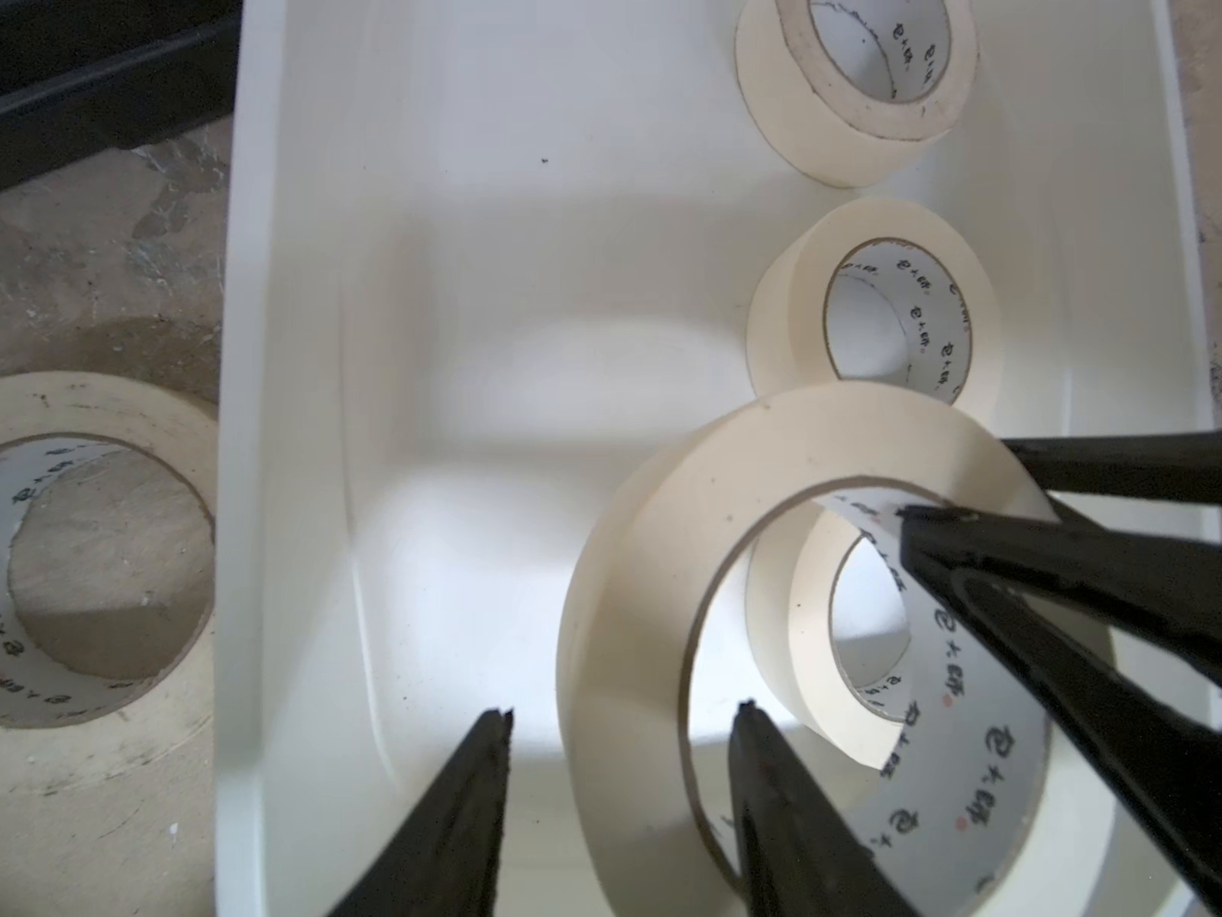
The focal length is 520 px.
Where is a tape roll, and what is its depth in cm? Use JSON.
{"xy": [820, 103], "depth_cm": 23.0}
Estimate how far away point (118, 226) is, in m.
0.193
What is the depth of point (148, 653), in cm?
18.5
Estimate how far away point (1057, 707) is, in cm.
9.5
